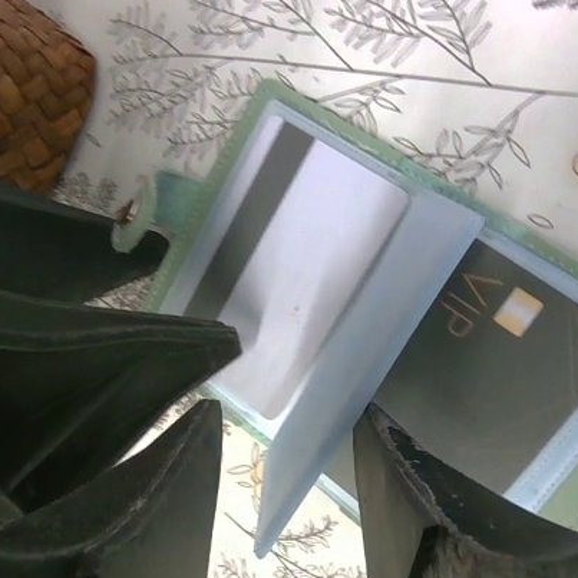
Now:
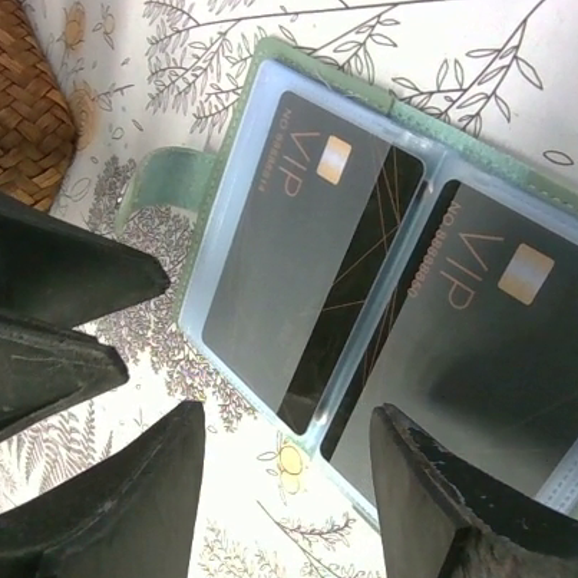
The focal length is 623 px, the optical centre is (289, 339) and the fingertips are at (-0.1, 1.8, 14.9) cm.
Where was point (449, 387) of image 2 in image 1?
[440, 398]
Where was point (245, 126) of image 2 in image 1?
[246, 157]
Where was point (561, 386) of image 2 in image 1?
[540, 401]
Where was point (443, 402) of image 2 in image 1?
[433, 409]
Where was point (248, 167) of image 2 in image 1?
[245, 196]
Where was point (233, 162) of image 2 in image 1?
[229, 188]
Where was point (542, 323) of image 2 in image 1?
[528, 351]
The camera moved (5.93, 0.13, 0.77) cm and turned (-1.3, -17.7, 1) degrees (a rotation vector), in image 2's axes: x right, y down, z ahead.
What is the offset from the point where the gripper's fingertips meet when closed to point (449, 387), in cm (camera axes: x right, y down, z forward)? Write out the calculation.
In image 1: (440, 398)
Lens distortion: small
Corrected for the turn = (440, 398) rotated by (1.3, 17.7, -1) degrees = (669, 386)
Shift in x = 669 - 449 = 220 px
Pixels from centre = 669 - 289 = 380 px
Depth = (focal length * move right - pixels from centre * move ahead) / shift = (623 * 5.93 - 380 * 0.77) / 220 = (3694.39 - 292.6) / 220 = 3401.79 / 220 = 15.5 cm
Right of the camera = (x - centre x) * depth / focal length = (449 - 289) * 15.5 / 623 = 4.0 cm
Down from the camera = (y - centre y) * depth / focal length = (387 - 339) * 15.5 / 623 = 1.2 cm
From the fingertips = (right, down, depth) - fingertips = (4.0, 1.2, 15.5) - (-0.1, 1.8, 14.9) = (4.1, -0.6, 0.6) cm
Is that point where the fingertips would close? maybe
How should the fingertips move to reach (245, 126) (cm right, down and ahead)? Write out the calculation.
In image 1: (246, 157)
Lens distortion: small
Corrected for the turn = (246, 157) rotated by (1.3, 17.7, -1) degrees = (438, 136)
Shift in x = 438 - 245 = 193 px
Pixels from centre = 438 - 289 = 149 px
Depth = (focal length * move right - pixels from centre * move ahead) / shift = (623 * 5.93 - 149 * 0.77) / 193 = (3694.39 - 114.73) / 193 = 3579.66 / 193 = 18.5 cm
Right of the camera = (x - centre x) * depth / focal length = (245 - 289) * 18.5 / 623 = -1.3 cm
Down from the camera = (y - centre y) * depth / focal length = (126 - 339) * 18.5 / 623 = -6.3 cm
From the fingertips = (right, down, depth) - fingertips = (-1.3, -6.3, 18.5) - (-0.1, 1.8, 14.9) = (-1.2, -8.1, 3.6) cm
Is that point where the fingertips would close? no
